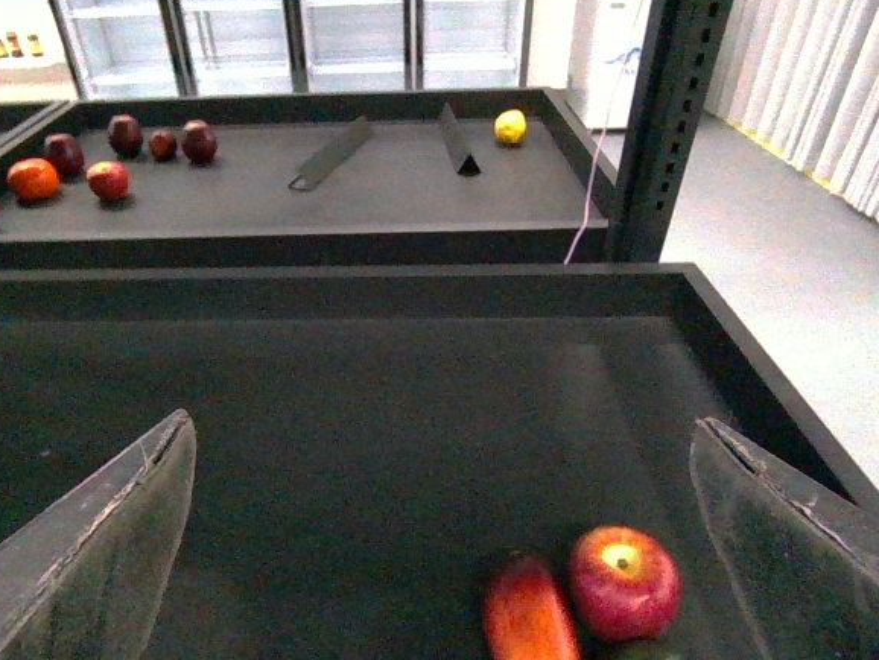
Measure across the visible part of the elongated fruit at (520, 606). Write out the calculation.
Physical size: about 5.8 cm
Edge pixels: (485, 606), (566, 606)
Apparent size = 566 - 485 = 81 px
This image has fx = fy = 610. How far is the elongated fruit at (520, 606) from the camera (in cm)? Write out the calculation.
Distance = focal length * physical size / apparent size = 610 * 5.8 / 81 = 43.7 cm
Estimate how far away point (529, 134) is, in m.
1.38
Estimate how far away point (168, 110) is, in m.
1.44
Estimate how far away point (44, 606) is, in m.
0.06
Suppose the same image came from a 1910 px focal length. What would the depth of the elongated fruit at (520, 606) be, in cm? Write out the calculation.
Distance = focal length * physical size / apparent size = 1910 * 5.8 / 81 = 136.8 cm
